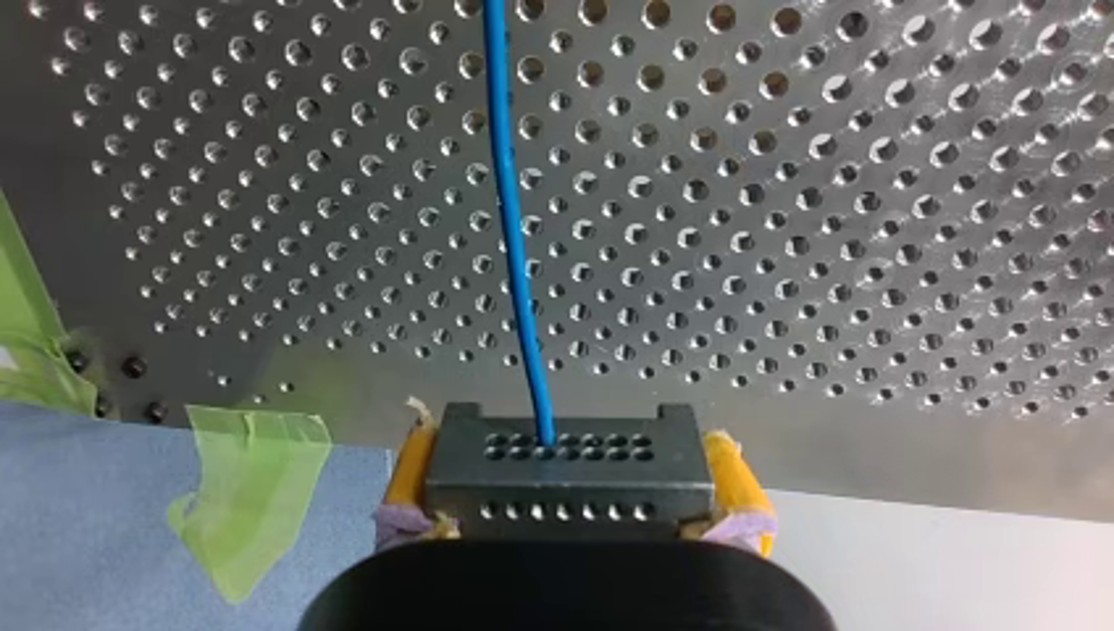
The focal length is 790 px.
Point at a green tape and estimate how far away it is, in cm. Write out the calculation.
Position in the image: (264, 450)
Edges: (227, 597), (262, 411)
Apparent span = sqrt((262 - 227)^2 + (597 - 411)^2) = 189 px
True span: about 8.8 cm
Distance = focal length * true span / apparent span = 790 * 8.8 / 189 = 36.8 cm
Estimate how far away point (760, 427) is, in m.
0.358
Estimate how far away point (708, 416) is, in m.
0.359
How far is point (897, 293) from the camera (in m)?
0.309
